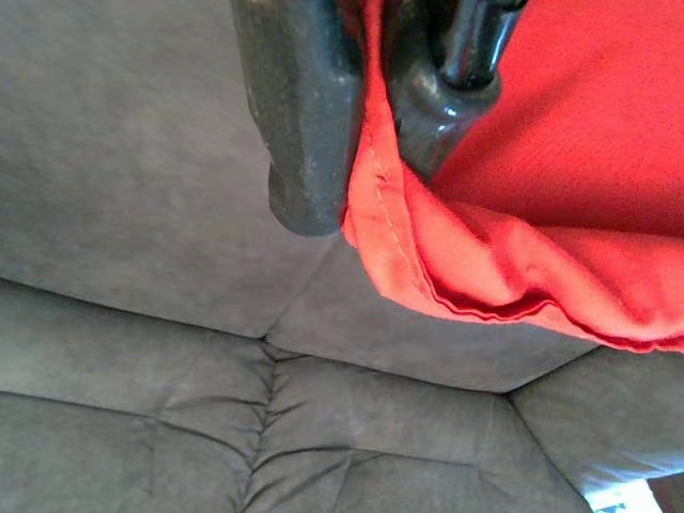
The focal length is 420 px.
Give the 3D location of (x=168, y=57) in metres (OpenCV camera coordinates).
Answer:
(-0.137, -0.154, 0.324)

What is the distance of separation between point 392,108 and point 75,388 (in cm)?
60.8

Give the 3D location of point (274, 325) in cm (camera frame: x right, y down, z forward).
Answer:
(-10.7, 10.8, 63.9)

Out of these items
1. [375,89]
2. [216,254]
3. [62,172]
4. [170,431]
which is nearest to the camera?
[375,89]

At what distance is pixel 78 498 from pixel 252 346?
0.278 meters

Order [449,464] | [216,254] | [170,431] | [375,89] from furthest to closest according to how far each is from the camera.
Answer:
[449,464]
[170,431]
[216,254]
[375,89]

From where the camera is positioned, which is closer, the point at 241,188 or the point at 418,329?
the point at 241,188

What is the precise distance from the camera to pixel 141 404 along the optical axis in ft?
1.818

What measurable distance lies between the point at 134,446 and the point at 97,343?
5.51 inches

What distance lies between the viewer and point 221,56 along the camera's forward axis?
0.329 metres

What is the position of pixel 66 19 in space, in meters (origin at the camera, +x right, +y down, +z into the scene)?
(-0.202, -0.171, 0.302)

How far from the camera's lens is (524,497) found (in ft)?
2.341

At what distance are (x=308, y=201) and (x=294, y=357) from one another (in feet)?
2.122

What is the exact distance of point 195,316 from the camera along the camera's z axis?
589mm

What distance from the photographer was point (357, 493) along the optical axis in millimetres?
627

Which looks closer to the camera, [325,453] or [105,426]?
[105,426]

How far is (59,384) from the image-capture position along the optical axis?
0.517 meters

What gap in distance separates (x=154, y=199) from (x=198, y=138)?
90 millimetres

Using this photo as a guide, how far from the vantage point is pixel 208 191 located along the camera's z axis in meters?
0.414

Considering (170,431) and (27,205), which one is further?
(170,431)

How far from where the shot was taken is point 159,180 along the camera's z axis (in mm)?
399

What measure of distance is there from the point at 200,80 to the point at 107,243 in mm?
230

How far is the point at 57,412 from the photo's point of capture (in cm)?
51.0
